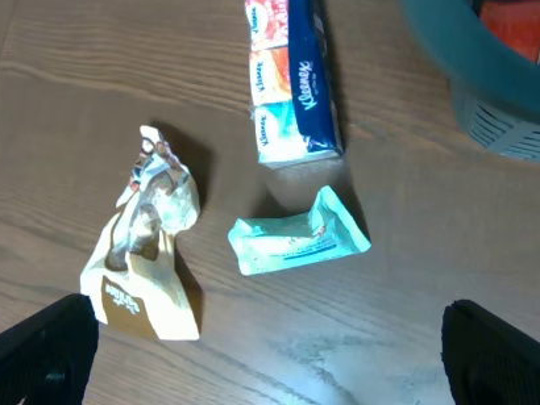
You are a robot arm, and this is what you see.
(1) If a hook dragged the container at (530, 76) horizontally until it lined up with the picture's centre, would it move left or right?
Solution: Left.
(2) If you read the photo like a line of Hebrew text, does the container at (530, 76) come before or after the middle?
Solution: Before.
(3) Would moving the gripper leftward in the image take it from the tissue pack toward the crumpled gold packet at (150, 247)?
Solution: Yes.
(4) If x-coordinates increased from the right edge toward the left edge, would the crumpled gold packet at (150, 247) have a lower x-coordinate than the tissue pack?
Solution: No.
